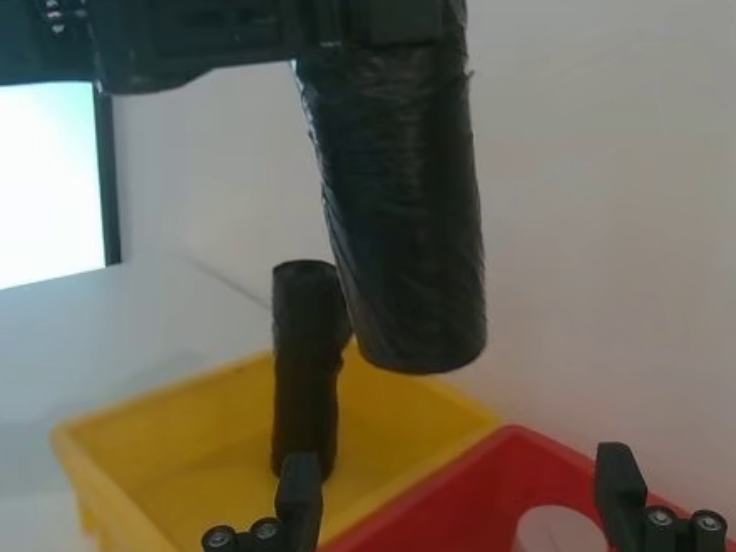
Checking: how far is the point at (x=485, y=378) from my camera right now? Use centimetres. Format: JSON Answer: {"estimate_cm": 56}
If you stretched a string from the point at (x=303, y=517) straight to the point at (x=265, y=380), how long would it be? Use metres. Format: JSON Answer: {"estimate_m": 0.37}
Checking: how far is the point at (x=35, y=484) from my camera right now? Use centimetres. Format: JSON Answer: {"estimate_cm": 46}
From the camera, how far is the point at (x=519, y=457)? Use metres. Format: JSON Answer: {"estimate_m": 0.45}
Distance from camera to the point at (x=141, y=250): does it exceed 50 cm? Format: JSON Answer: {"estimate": true}
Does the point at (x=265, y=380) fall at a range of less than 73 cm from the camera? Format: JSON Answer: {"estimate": true}
